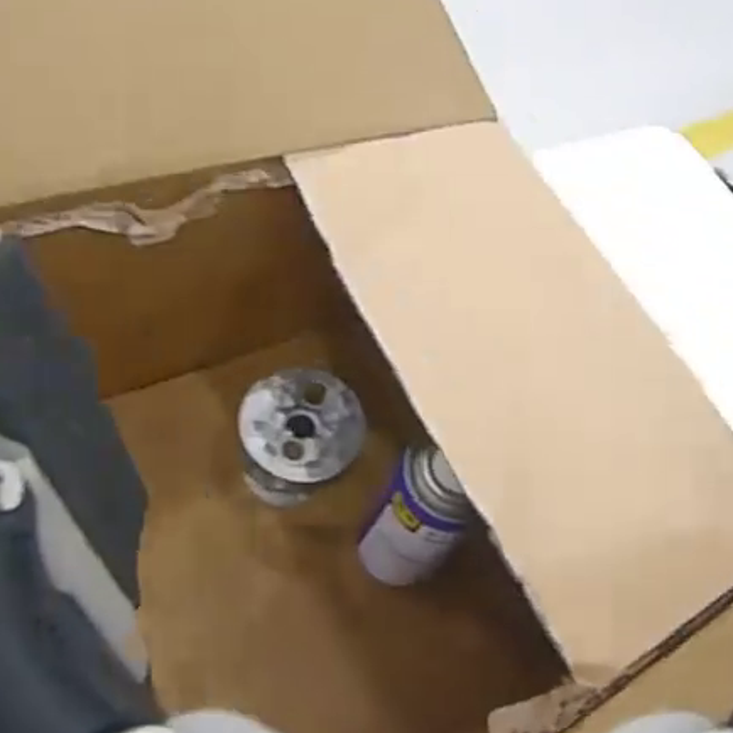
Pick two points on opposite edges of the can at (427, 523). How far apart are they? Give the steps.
True span: about 3.7 cm
Edges: (381, 500), (458, 539)
Span in the image = sqrt((458 - 381)^2 + (539 - 500)^2) = 86 px
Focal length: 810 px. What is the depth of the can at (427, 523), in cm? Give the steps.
Distance from the camera = focal length * true span / span in the image = 810 * 3.7 / 86 = 34.8 cm
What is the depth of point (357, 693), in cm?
36.4
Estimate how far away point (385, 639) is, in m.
0.382
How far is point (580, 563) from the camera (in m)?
0.279
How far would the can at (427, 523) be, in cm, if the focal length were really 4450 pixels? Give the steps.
Distance from the camera = focal length * true span / span in the image = 4450 * 3.7 / 86 = 191.5 cm
